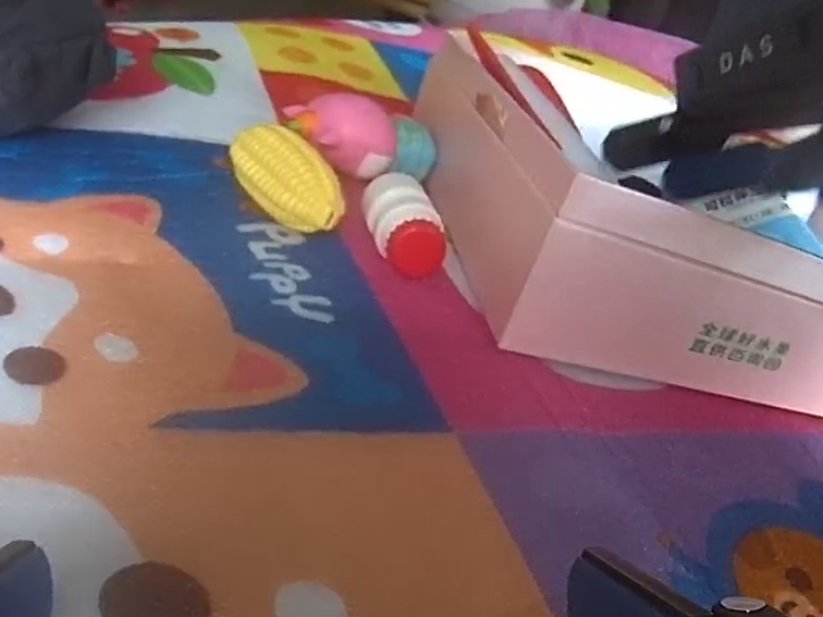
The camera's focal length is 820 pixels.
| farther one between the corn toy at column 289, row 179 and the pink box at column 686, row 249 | The corn toy |
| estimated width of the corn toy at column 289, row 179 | 1.3 inches |
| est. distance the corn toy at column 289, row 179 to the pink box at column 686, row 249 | 5.8 inches |
